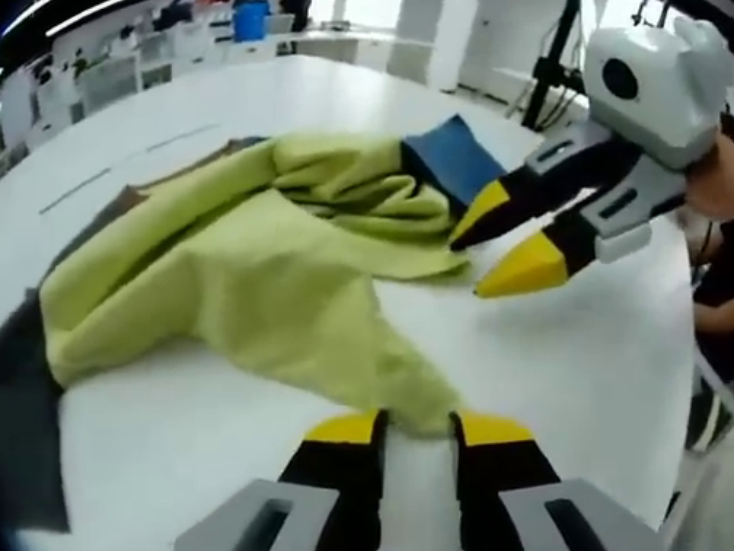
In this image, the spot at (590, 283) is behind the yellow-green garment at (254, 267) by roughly 60 mm.
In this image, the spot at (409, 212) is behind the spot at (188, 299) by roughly 61 mm.
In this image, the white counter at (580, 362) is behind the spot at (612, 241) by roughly 30 mm.
